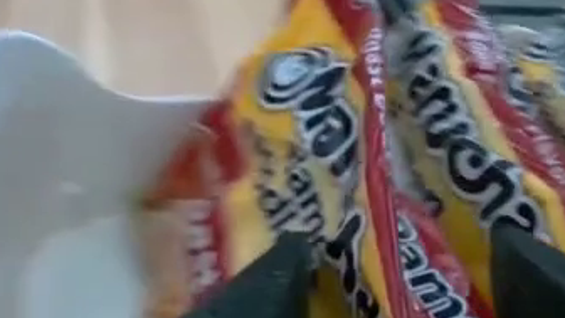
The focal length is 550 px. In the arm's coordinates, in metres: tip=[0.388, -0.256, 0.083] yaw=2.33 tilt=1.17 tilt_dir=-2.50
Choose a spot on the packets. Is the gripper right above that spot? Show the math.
Packets: at (446, 185)
Where the gripper would land: (396, 260)
Error right in the image ≈ 0.010 m
Error up in the image ≈ 0.017 m
Image right, in the arm's axes = (cos(yaw), sin(yaw)) = (cos(2.33), sin(2.33)) = (-0.688, 0.725)
Image up, in the arm's axes = (-sin(yaw), cos(yaw)) = (-0.725, -0.688)
Move = error right · image right + error up · image up = 0.010 · (-0.688, 0.725) + 0.017 · (-0.725, -0.688) = (-0.019, -0.004) m
Goal = tip + move = (0.388, -0.256) + (-0.019, -0.004) = (0.369, -0.260) m
Distance to move = √((-0.019)² + (-0.004)²) = 0.019 m
Lined up (within 0.02 m)? 0.019 < 0.02, so yes
